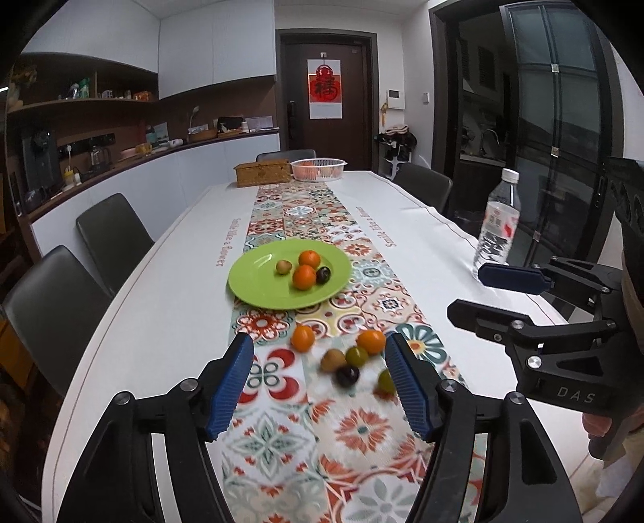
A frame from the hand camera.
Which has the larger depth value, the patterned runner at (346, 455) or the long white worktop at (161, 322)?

long white worktop

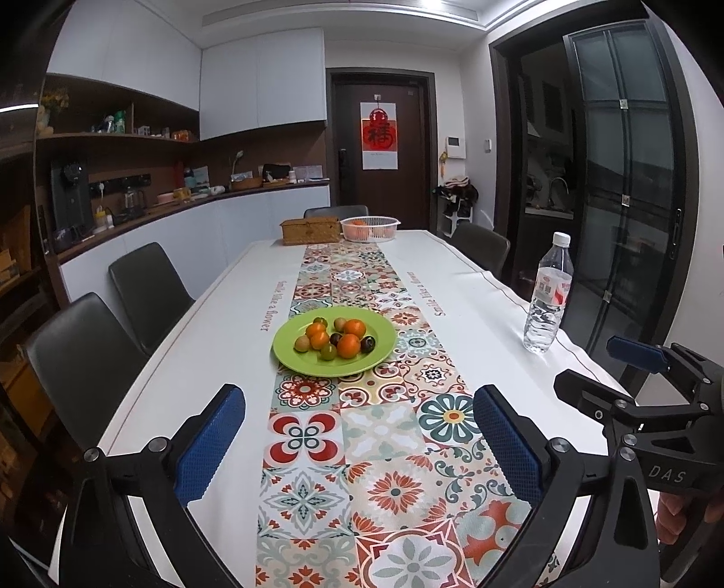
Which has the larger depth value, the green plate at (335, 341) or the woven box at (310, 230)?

woven box

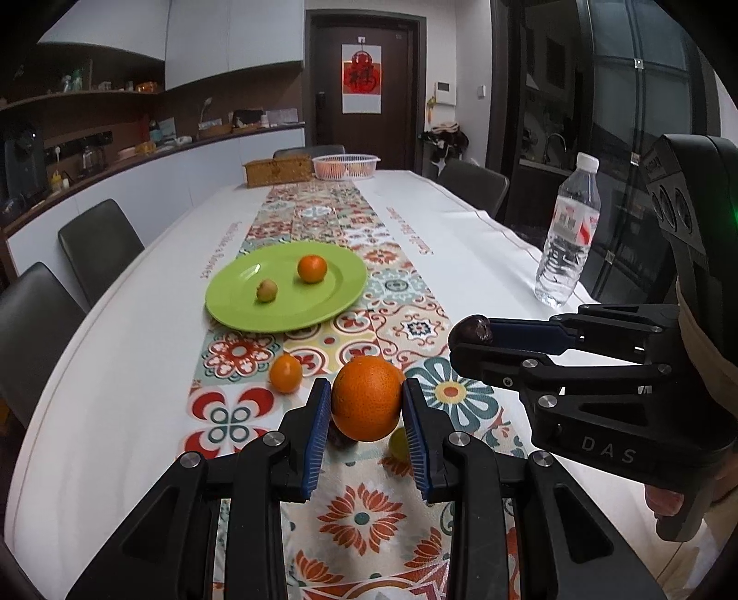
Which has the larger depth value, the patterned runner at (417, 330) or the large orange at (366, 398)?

patterned runner

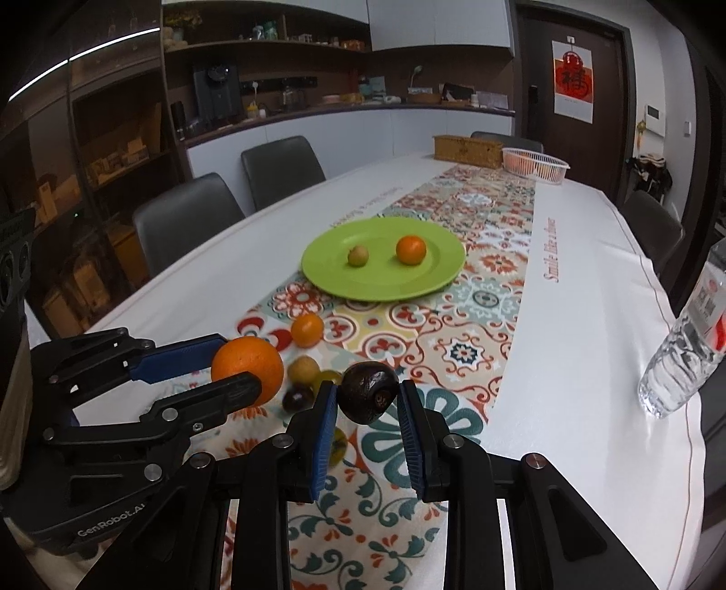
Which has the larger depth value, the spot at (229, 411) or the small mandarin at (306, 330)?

small mandarin at (306, 330)

